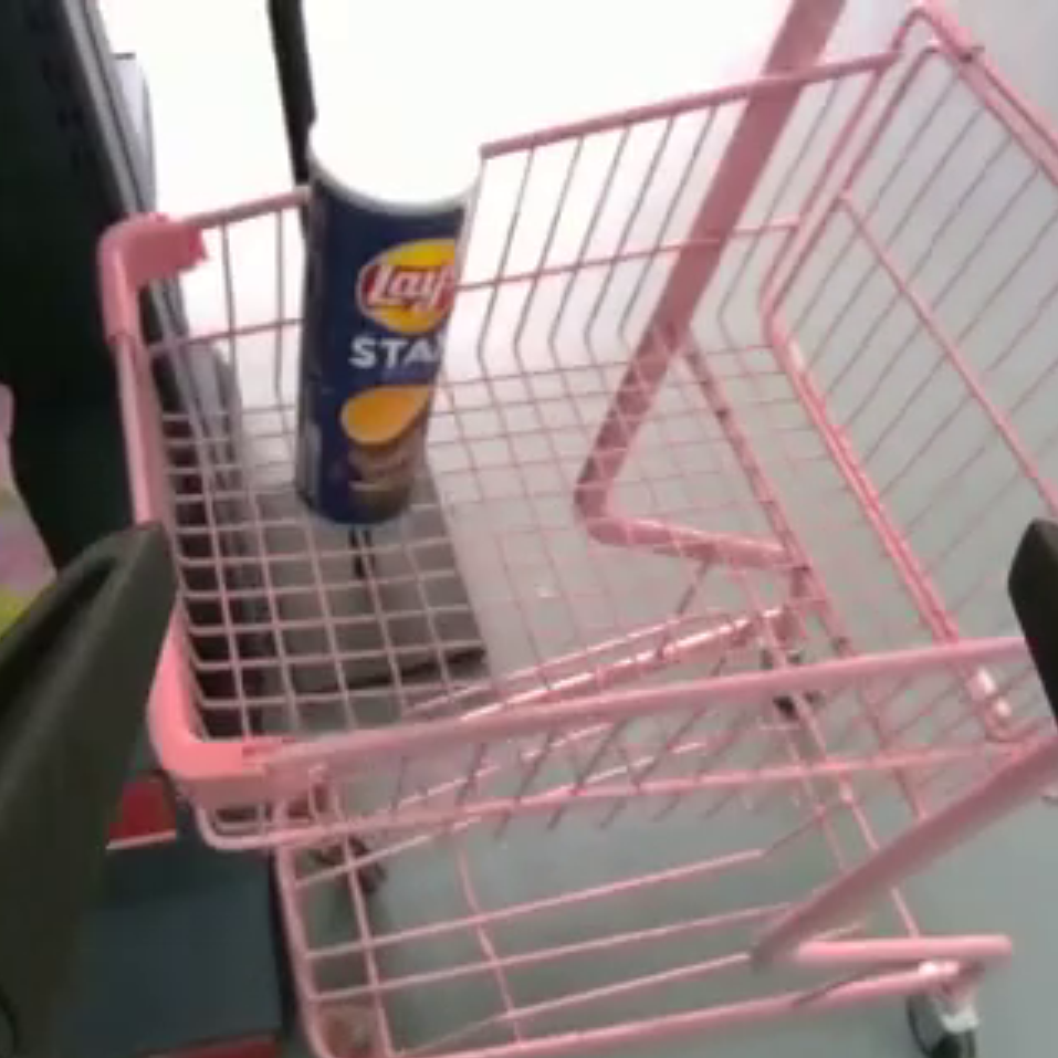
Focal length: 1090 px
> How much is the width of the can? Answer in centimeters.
The can: about 6.2 centimeters.
